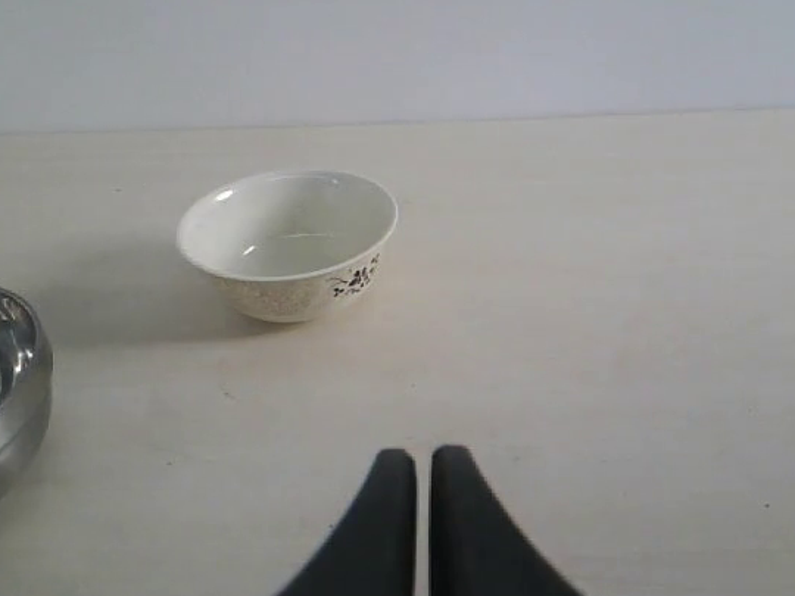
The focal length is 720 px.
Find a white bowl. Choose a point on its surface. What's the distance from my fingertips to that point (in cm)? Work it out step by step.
Where the fingertips would meet: at (423, 498), depth ~ 12.0 cm
White bowl: at (289, 243), depth ~ 47.3 cm
Forward = object depth - fingertip depth = 47.3 - 12.0 = 35.3 cm
Right of the fingertips ~ -8.9 cm
Down from the fingertips ~ -7.3 cm
Total distance = sqrt(forward**2 + right**2 + down**2) = sqrt(35.3**2 + (-8.9)**2 + (-7.3)**2) = 37.1 cm
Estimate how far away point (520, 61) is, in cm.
64.1
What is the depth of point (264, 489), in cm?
32.8
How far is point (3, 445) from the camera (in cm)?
30.2
